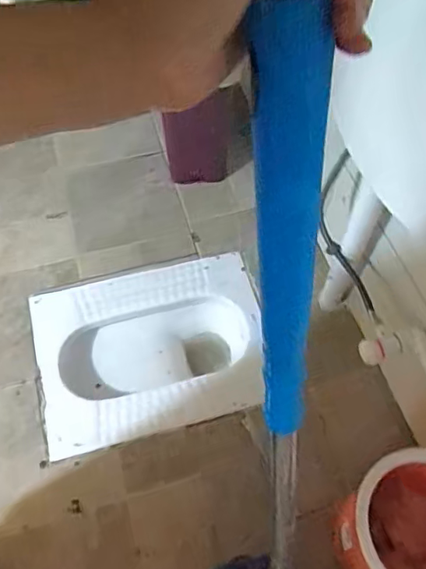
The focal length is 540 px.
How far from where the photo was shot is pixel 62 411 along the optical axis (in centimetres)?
113.0

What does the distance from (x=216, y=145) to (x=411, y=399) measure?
766mm

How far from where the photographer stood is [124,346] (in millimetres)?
1352

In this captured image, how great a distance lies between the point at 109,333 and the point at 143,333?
0.274ft

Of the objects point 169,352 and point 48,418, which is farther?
point 169,352

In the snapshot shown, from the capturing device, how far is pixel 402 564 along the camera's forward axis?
0.90 metres

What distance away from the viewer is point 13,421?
3.700 feet

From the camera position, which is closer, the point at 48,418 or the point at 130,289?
the point at 48,418

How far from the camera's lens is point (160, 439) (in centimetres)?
110.4

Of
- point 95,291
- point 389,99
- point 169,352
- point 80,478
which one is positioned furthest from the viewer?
point 169,352

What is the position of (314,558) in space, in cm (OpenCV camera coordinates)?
(18.6, 50.4, 101.5)

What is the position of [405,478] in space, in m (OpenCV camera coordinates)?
(0.328, 0.331, 0.937)

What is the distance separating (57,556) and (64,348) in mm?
408

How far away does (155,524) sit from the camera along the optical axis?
41.13 inches

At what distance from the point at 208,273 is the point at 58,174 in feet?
1.50

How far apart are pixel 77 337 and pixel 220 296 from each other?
34.0 centimetres

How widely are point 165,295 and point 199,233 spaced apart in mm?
199

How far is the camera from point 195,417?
1.13 m

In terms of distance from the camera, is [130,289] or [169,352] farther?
[169,352]

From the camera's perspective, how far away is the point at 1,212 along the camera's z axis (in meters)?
1.36

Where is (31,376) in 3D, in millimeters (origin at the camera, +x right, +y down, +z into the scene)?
(-388, 197, 1153)

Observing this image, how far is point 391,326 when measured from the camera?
0.94 meters

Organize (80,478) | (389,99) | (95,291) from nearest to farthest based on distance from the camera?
(389,99)
(80,478)
(95,291)
